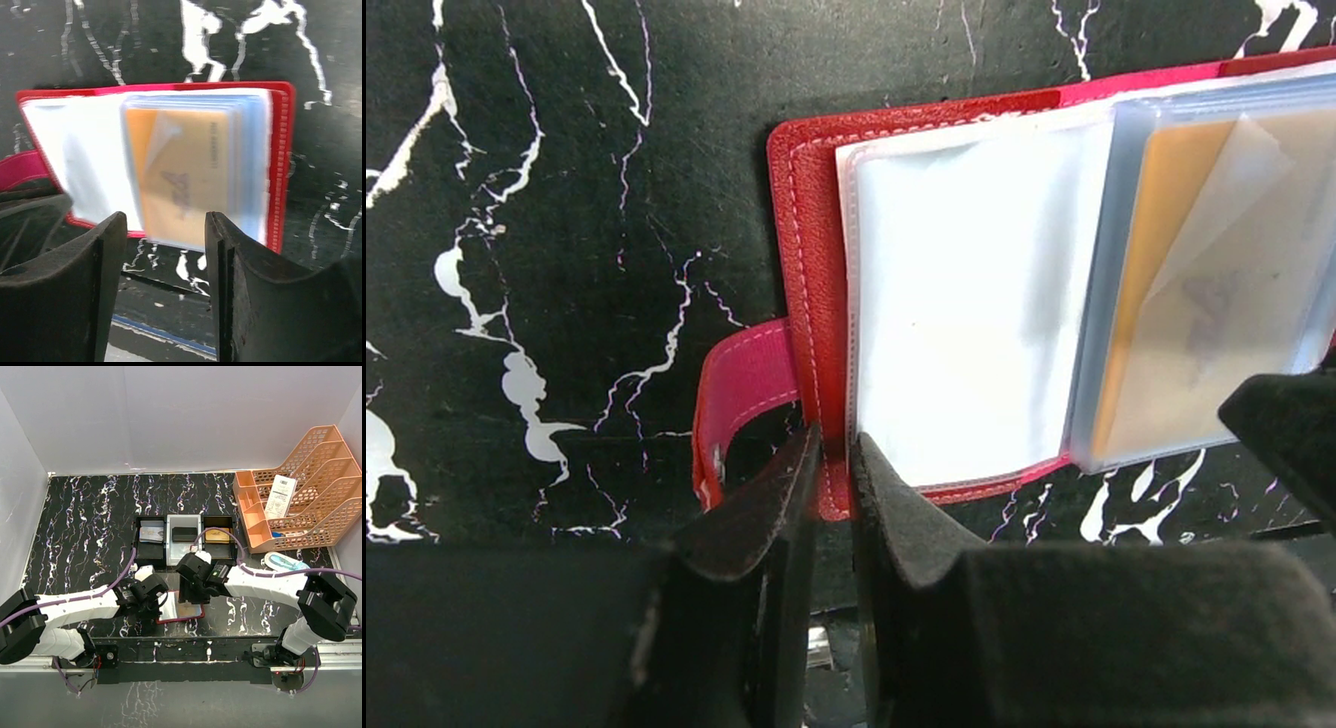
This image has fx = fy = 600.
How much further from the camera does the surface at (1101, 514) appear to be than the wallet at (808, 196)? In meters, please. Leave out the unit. 0.081
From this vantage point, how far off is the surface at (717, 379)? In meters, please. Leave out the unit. 0.129
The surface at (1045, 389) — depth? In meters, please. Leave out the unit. 0.153
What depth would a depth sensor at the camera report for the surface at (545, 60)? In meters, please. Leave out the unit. 0.100
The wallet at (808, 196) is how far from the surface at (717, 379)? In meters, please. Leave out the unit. 0.043
